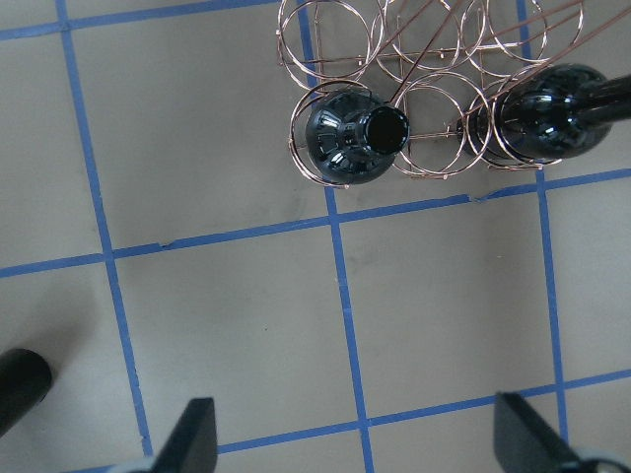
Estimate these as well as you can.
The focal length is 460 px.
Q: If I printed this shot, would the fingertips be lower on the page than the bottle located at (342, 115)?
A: Yes.
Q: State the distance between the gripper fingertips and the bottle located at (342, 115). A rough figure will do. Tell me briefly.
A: The gap between the jaw tips and the bottle located at (342, 115) is about 21 cm.
